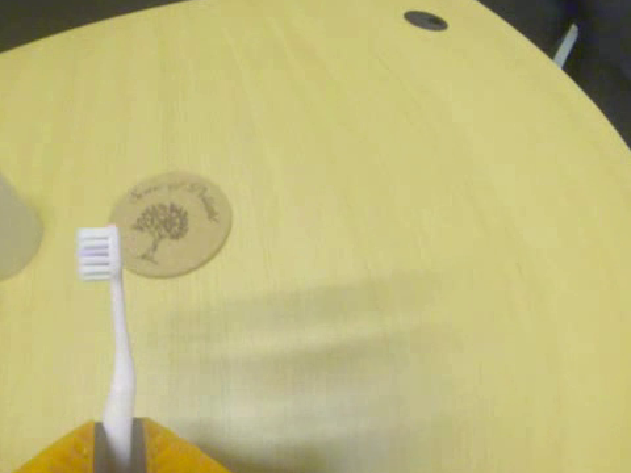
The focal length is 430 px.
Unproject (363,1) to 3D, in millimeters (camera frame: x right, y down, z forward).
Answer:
(113, -363, 540)

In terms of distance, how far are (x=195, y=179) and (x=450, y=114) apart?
24.8 centimetres

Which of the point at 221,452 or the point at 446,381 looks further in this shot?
the point at 446,381

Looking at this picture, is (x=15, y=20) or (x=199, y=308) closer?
(x=199, y=308)

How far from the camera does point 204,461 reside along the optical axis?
108 millimetres

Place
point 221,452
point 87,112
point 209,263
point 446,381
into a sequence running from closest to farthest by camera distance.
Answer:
1. point 221,452
2. point 446,381
3. point 209,263
4. point 87,112

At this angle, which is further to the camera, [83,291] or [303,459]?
[83,291]

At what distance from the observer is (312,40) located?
0.463 m

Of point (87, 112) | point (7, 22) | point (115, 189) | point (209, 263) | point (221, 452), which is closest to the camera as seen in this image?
point (221, 452)

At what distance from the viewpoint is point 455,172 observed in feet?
1.118

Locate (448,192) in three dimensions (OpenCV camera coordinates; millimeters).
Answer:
(107, -39, 327)

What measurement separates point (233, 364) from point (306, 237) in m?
0.107

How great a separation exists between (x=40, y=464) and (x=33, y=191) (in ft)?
1.016

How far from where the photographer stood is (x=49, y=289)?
0.839 ft

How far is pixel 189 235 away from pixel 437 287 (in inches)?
6.74

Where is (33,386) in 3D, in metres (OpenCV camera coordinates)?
(-0.168, 0.108, 0.212)

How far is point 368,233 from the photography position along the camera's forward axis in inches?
11.76

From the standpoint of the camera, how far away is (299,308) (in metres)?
0.262

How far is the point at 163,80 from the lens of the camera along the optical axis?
41.6 cm

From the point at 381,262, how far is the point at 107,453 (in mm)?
212

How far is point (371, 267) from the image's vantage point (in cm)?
28.3

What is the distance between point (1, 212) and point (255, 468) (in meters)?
0.244

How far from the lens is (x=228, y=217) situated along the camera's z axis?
29.9 cm
